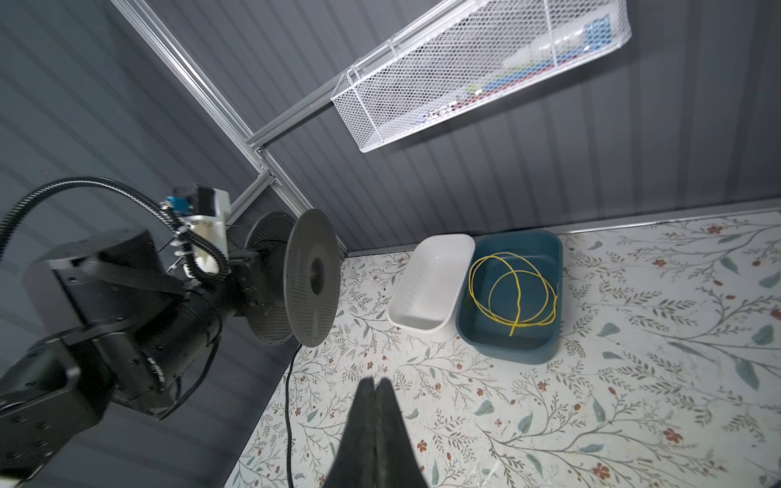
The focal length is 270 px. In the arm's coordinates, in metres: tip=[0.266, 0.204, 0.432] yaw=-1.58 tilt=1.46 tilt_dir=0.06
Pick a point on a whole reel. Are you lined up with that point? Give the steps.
Whole reel: pixel (312, 277)
Spot straight below the gripper: below the image
Offset right in the image ≈ -0.177 m
Offset up in the image ≈ 0.269 m
Image right, in the arm's axes = (cos(yaw), sin(yaw)) = (cos(-1.58), sin(-1.58)) = (-0.009, -1.000)
Image up, in the arm's axes = (-sin(yaw), cos(yaw)) = (1.000, -0.009)
Move = offset right · image right + offset up · image up = -0.177 · (-0.009, -1.000) + 0.269 · (1.000, -0.009) = (0.271, 0.175) m
New position = tip + move = (0.266, 0.204) + (0.271, 0.175) = (0.537, 0.379) m
Distance to move = √(0.271² + 0.175²) = 0.323 m
Lined up (within 0.02 m)? 0.323 ≥ 0.02, so no
